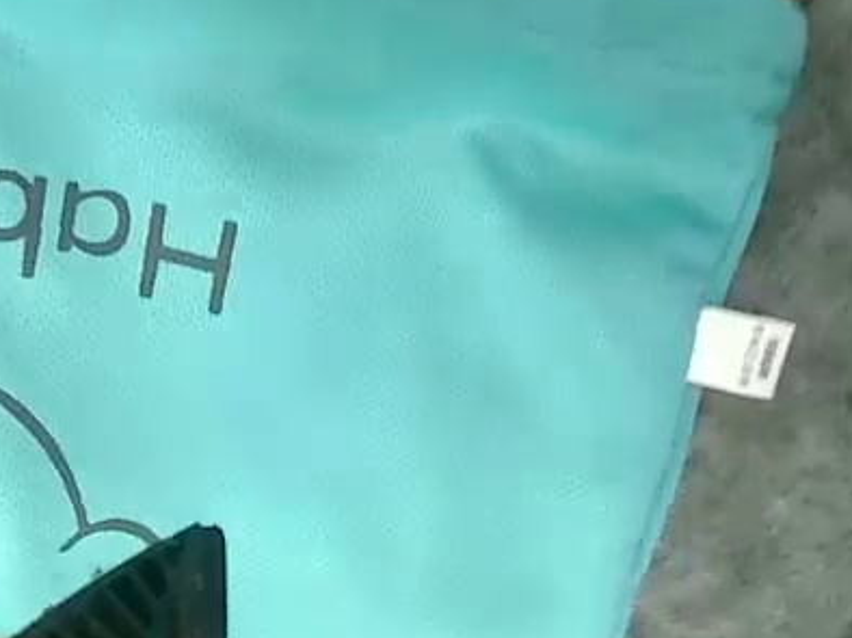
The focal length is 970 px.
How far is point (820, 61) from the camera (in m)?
0.18
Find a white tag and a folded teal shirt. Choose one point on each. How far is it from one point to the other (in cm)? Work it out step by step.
White tag: at (738, 351), depth: about 19.5 cm
Folded teal shirt: at (383, 295), depth: about 20.0 cm
Offset in the image plane: about 7.1 cm
Depth offset = 20.0 - 19.5 = 0.5 cm
Distance = sqrt(offset in the image plane^2 + depth offset^2) = sqrt(7.1^2 + 0.5^2) = 7.1 cm
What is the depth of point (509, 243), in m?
0.19
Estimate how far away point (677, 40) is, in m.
0.18
